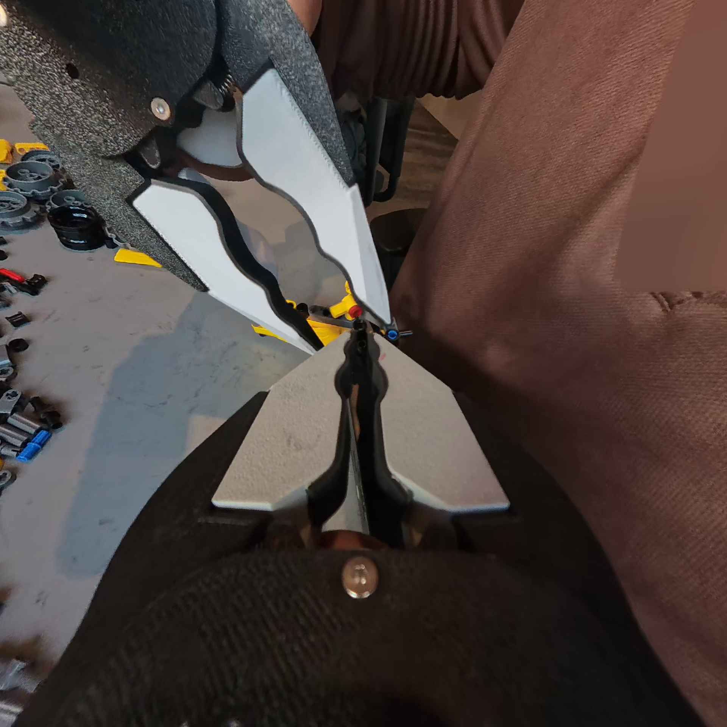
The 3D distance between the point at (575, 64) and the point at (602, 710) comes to 0.20 m.
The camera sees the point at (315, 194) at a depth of 0.11 m.
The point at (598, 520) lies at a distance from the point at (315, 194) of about 0.16 m.
